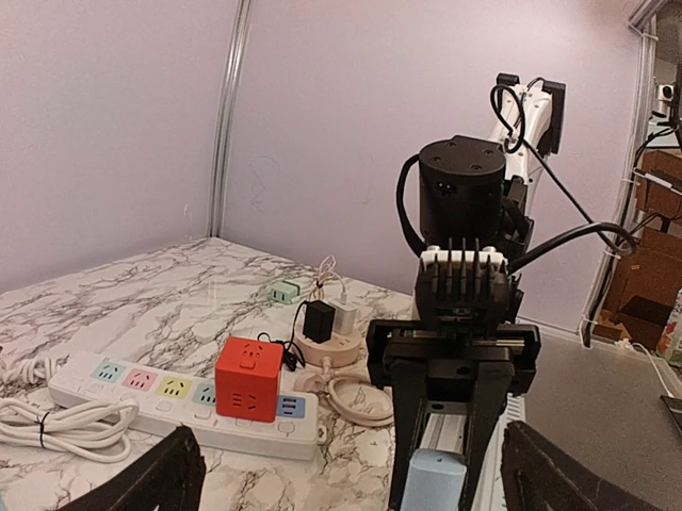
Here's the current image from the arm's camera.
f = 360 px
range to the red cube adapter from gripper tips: 9 inches.
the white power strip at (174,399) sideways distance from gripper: 7 inches left.
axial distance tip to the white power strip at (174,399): 7 inches.
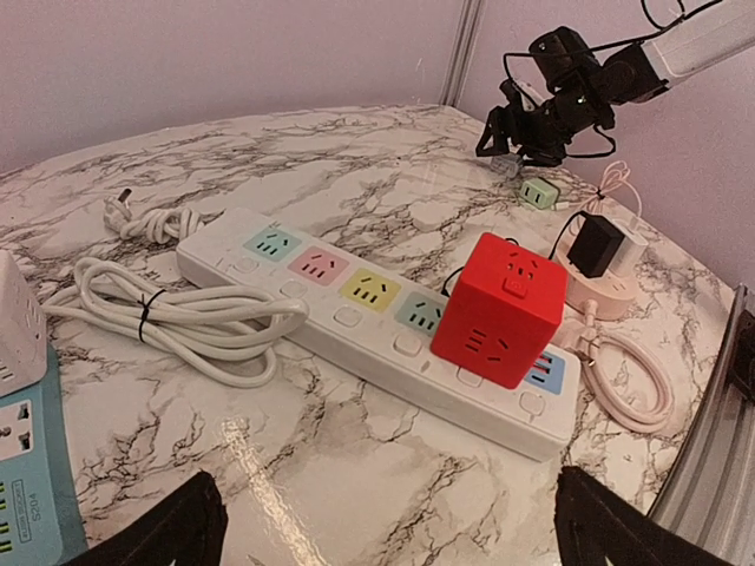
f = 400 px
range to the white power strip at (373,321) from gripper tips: 6 inches.
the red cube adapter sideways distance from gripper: 2 inches right.
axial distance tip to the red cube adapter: 4 inches.
